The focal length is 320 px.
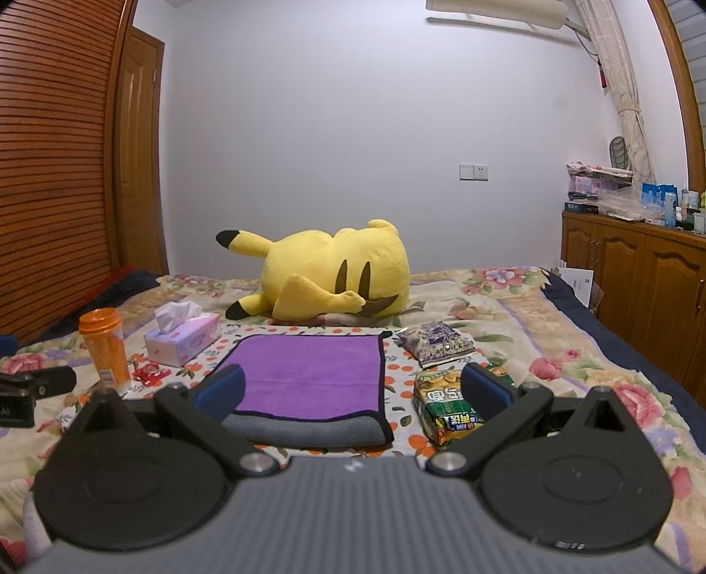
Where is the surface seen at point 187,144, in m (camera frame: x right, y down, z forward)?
(-1.112, -0.962, 1.816)

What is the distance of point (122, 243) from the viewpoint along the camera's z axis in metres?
0.969

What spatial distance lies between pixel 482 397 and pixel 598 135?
235.9 centimetres

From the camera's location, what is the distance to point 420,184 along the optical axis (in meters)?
1.778

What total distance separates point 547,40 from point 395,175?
4.941 feet

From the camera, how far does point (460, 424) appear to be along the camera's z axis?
0.347 metres

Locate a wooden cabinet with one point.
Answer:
(640,283)

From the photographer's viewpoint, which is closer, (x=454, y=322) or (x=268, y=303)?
(x=454, y=322)

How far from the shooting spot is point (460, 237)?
1831mm

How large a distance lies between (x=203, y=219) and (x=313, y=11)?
5.153ft

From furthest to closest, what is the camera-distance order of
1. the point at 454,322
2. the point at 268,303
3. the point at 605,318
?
the point at 605,318
the point at 268,303
the point at 454,322

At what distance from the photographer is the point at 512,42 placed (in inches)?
57.29

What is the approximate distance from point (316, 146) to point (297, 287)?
1.328 m

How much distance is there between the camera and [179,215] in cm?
194.9

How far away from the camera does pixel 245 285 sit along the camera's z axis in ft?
3.797

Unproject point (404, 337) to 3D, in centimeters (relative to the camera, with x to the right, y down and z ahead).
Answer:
(9.7, 9.3, 62.2)

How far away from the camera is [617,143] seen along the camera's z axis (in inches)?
55.64
